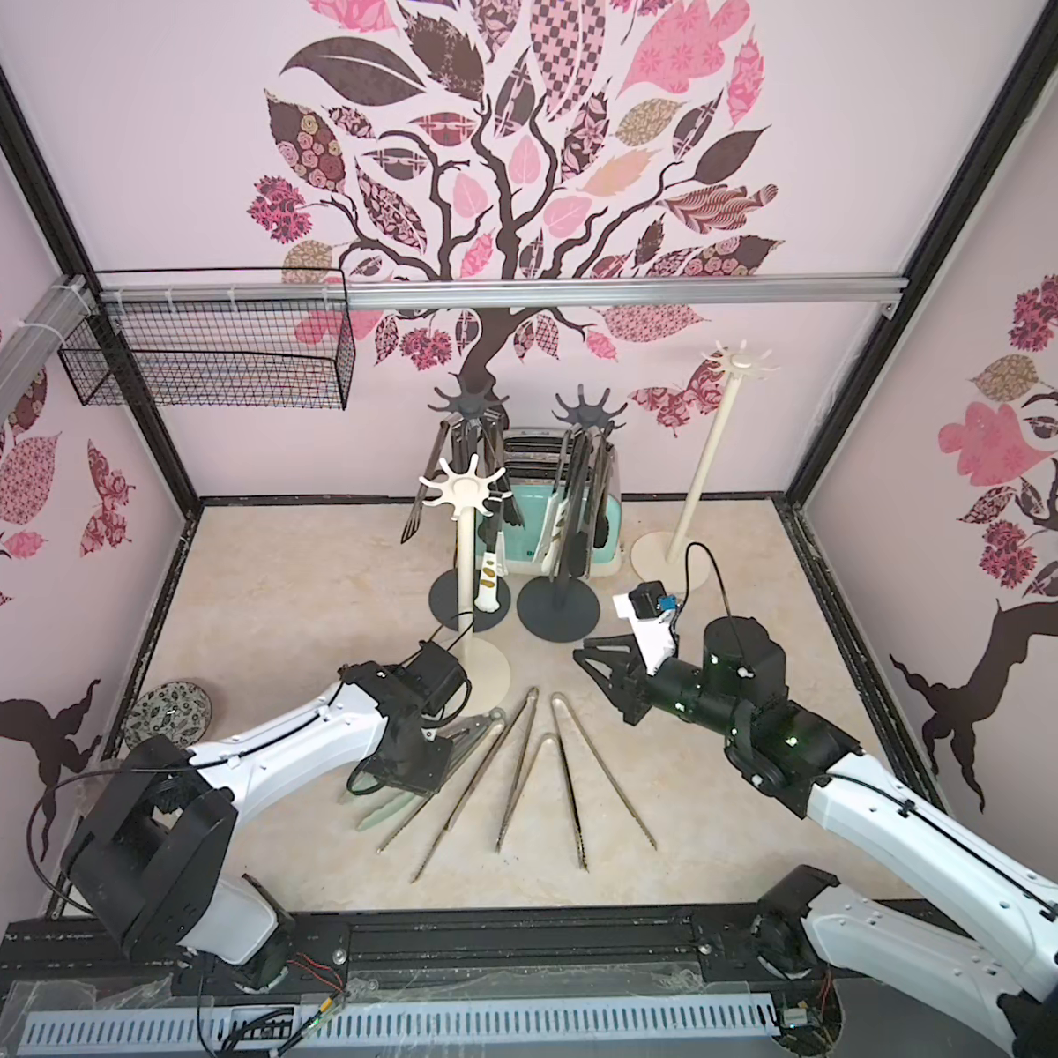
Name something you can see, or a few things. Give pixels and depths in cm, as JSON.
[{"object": "steel tongs white tips", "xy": [550, 544], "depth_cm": 86.1}, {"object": "grey utensil rack", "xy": [565, 607], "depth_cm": 107.1}, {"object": "white handled tongs", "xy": [495, 563], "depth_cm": 73.6}, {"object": "steel tongs", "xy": [556, 701], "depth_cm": 96.6}, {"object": "slim steel tongs", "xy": [519, 756], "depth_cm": 89.5}, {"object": "short steel tongs", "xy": [549, 738], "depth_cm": 92.5}]
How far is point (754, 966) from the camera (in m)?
0.744
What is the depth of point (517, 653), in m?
1.018
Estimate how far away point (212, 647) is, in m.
1.031
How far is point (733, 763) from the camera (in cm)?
59.0
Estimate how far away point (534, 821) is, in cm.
85.2
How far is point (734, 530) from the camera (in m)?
1.202
